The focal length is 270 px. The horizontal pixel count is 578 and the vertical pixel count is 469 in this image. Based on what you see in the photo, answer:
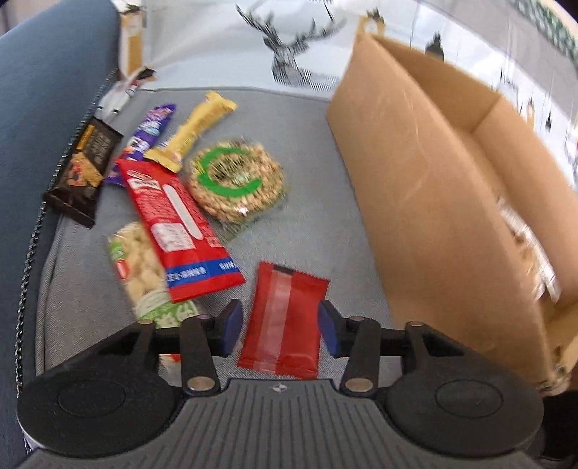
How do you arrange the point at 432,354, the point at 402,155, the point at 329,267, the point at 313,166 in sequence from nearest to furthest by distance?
the point at 432,354, the point at 402,155, the point at 329,267, the point at 313,166

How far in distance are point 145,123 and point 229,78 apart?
160mm

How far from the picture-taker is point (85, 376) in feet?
0.171

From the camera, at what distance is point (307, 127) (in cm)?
30.1

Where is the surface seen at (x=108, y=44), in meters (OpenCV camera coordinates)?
(-0.219, -0.249, 0.216)

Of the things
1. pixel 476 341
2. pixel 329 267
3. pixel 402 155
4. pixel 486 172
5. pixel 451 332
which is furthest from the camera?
pixel 486 172

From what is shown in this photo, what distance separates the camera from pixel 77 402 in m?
0.042

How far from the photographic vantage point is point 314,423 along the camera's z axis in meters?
0.048

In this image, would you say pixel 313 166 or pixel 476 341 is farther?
pixel 313 166

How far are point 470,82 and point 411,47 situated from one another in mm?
123

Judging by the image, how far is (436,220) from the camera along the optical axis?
15.5 centimetres

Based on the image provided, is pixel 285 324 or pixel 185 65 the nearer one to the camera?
pixel 285 324

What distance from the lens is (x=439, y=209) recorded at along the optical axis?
15.2 cm

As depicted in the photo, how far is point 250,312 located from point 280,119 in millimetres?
231

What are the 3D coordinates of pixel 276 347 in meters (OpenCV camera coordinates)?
(-0.003, 0.067, 0.159)

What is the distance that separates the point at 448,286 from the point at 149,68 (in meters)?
0.477

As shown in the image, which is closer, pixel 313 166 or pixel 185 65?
pixel 313 166

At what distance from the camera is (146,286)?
0.155 m

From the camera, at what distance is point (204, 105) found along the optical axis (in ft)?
0.824

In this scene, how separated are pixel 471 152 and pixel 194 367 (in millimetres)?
444

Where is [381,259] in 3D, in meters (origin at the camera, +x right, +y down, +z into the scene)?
(0.087, 0.016, 0.223)

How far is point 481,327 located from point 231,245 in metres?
0.186

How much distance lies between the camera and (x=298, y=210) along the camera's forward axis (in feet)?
0.790
